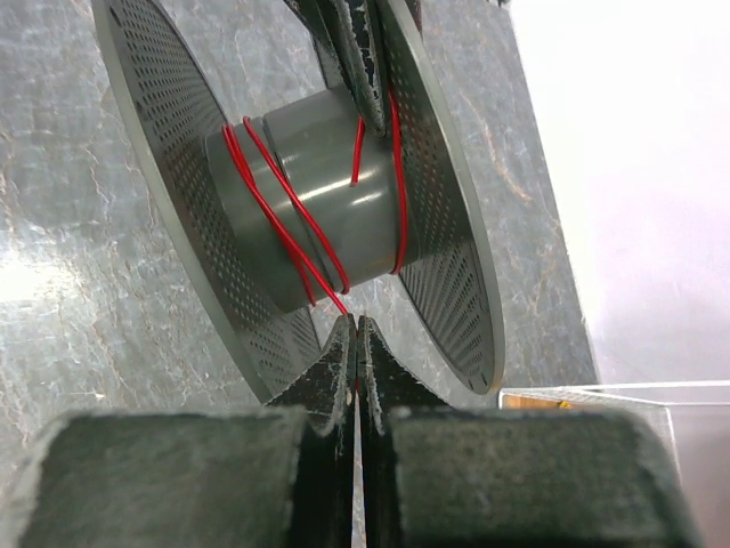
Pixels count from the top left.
What is the depth value of pixel <69, 254> (centimeters)? -> It's about 32.2 centimeters away.
depth of pixel <236, 255>
Report lengths in centimeters. -> Its depth is about 14.2 centimeters.
Report the depth value at pixel <244, 113>. Report lengths in centimeters. -> Depth: 42.8 centimeters.
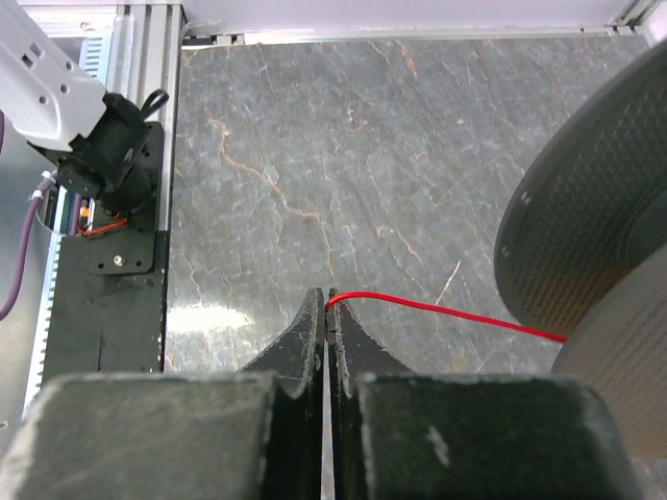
What is the depth value of pixel <597, 180> (centimeters)? -> It's about 14.7 centimeters away.
depth of pixel <60, 199>
Report lengths in centimeters. -> Its depth is about 47.8 centimeters.
Report the depth value at pixel <246, 184>. Report lengths in centimeters. -> Depth: 49.7 centimeters.
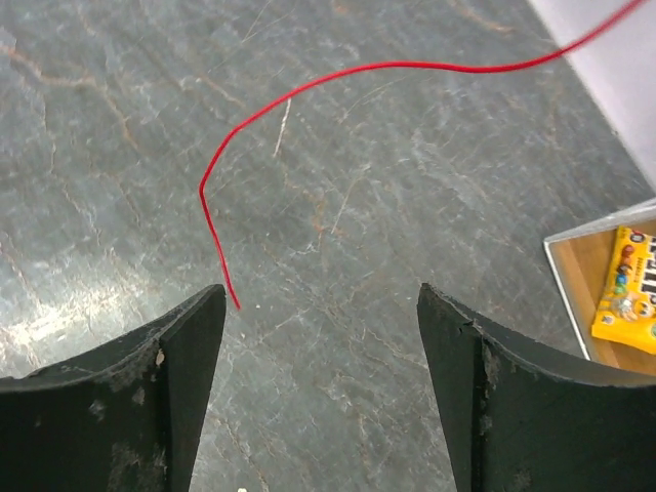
What is the depth value of pixel <166, 60> (centimeters)? -> It's about 37.2 centimeters away.
depth of pixel <417, 365>
Report lengths in centimeters. -> Its depth is about 34.8 centimeters.
Report the depth value at pixel <58, 220>. Report lengths in centimeters. -> Depth: 31.1 centimeters.
